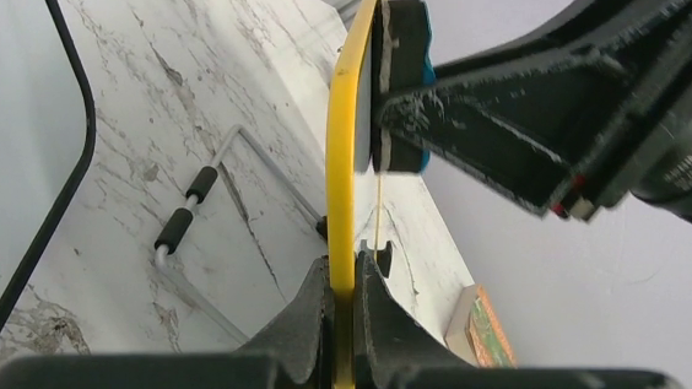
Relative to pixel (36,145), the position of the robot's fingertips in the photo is lower.
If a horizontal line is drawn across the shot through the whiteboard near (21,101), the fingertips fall below it.
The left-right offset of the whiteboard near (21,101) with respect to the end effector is 13.7 cm left.
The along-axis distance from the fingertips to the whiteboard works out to 8.1 cm.
